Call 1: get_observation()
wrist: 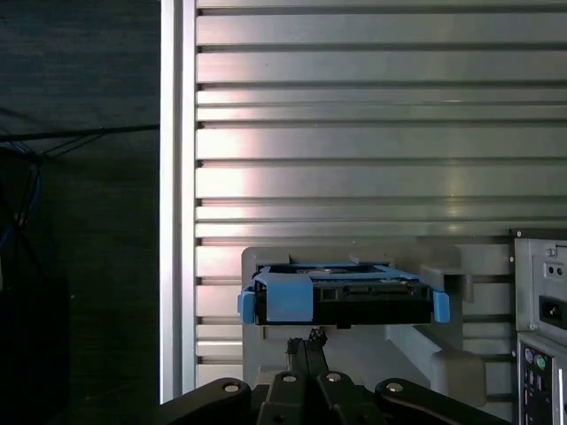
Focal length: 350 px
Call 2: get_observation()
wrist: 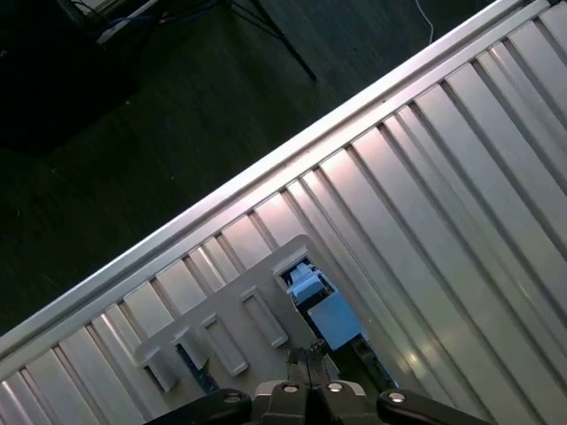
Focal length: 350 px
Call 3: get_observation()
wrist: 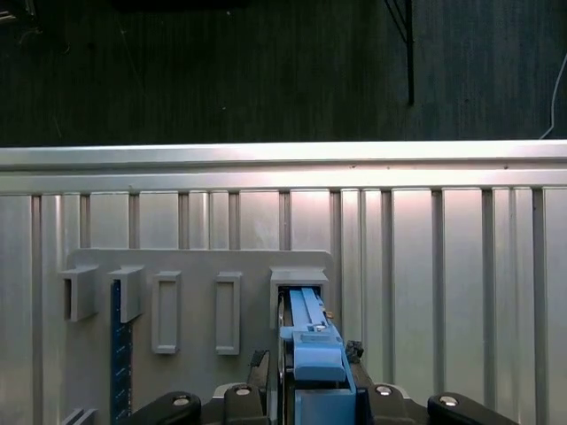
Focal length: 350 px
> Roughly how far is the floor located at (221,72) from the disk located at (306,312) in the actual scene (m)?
1.073 metres.
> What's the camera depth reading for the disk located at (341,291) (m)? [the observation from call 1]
0.200 metres.
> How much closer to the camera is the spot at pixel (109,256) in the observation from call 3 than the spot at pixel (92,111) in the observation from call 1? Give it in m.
0.949 metres.
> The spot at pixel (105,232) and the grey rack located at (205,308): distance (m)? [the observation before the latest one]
0.985 metres.
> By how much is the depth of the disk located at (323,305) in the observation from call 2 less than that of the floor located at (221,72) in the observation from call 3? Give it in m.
0.909 metres.
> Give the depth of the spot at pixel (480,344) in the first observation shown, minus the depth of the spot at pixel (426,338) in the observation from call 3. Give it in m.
0.078 metres.
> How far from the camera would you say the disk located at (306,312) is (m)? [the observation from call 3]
0.177 metres.
